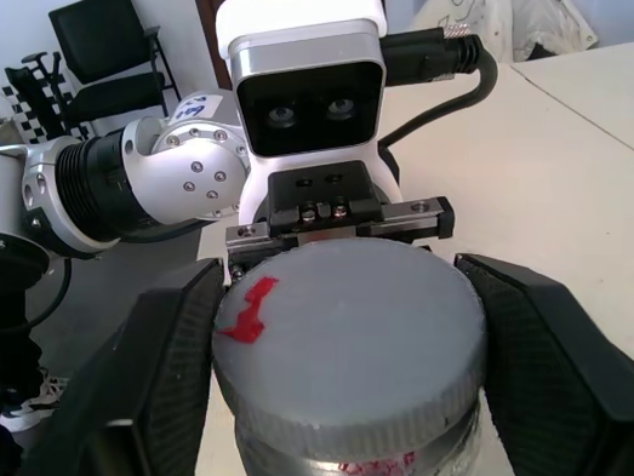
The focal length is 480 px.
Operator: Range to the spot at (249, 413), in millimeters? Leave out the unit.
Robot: 75
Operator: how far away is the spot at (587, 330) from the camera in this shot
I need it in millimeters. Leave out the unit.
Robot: 67
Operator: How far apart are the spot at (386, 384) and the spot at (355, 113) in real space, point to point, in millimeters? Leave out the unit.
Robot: 98
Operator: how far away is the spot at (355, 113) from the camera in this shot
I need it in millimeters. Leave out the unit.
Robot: 149
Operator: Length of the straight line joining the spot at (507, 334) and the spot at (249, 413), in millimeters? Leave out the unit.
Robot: 45
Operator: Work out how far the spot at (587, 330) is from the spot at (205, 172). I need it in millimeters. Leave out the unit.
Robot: 197
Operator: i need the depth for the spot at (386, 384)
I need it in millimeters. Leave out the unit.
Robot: 73
